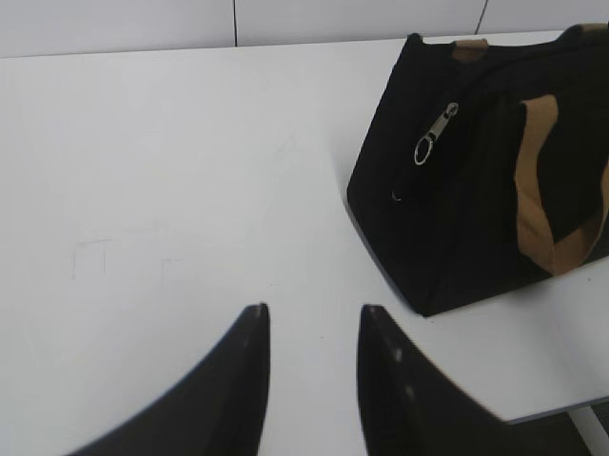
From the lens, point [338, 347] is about 381 millimetres away.
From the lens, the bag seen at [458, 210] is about 324 millimetres away.
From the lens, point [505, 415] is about 348 millimetres away.
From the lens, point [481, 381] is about 365 millimetres away.
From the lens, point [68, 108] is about 574 millimetres away.
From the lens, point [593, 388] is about 363 millimetres away.
